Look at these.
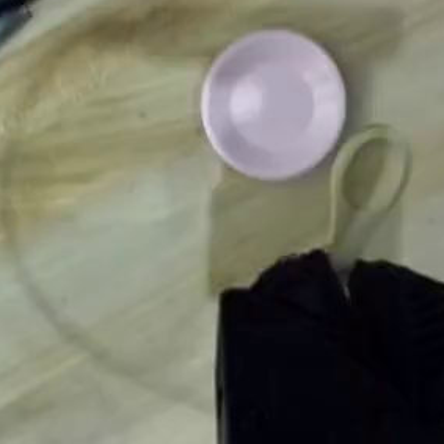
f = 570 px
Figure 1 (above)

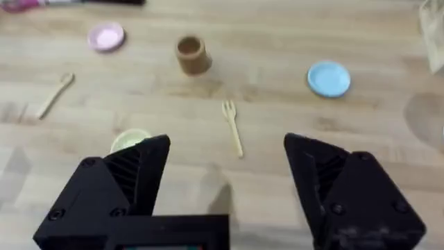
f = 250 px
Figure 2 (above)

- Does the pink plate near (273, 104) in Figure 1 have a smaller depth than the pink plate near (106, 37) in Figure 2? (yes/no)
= yes
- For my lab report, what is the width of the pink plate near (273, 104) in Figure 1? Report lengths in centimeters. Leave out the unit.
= 7.9
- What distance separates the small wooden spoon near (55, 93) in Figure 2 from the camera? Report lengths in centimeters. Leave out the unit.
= 51.4
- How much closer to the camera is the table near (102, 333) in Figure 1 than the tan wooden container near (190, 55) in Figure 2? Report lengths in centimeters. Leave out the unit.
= 11.9
